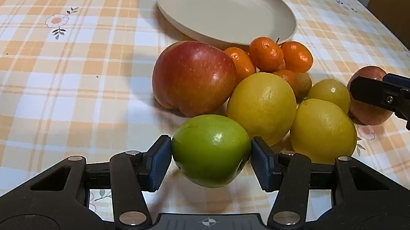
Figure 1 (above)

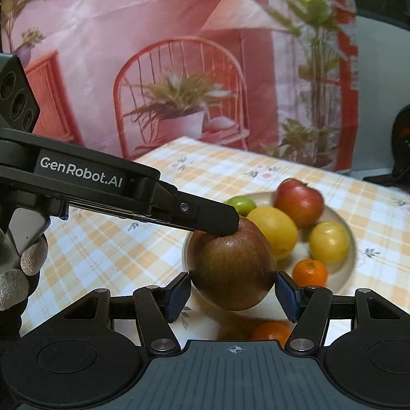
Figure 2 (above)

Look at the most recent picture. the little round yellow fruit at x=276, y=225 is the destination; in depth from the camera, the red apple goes farther
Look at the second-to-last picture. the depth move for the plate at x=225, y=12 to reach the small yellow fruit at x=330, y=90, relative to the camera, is closer
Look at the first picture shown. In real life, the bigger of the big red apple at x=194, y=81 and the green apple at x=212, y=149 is the big red apple.
